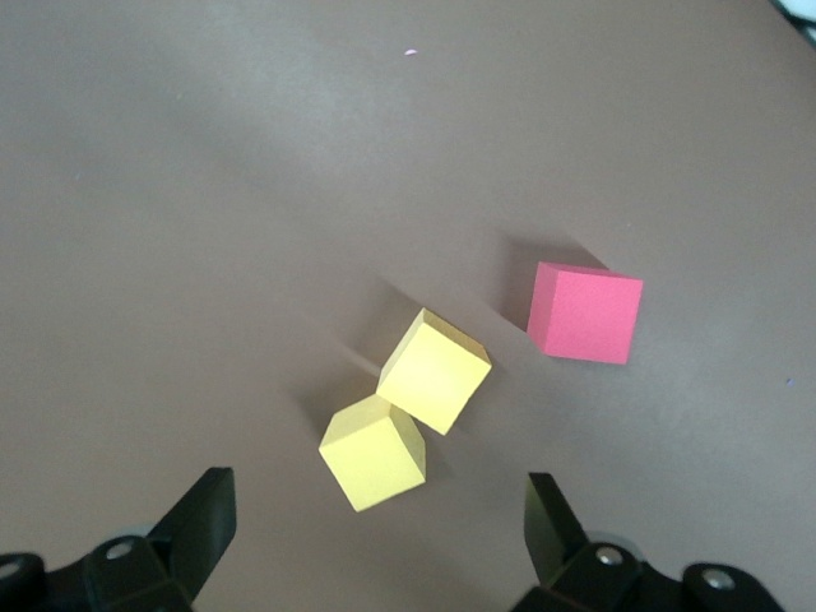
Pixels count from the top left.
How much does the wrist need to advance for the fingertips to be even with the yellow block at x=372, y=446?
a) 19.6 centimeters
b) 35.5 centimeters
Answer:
a
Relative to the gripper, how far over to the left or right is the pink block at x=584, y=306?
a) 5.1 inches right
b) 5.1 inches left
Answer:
a
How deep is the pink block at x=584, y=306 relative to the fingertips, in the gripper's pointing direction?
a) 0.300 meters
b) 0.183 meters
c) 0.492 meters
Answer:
b
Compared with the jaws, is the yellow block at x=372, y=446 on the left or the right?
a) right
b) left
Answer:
b
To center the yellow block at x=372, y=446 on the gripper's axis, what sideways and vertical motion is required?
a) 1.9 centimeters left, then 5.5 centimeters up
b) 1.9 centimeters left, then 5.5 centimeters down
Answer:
b
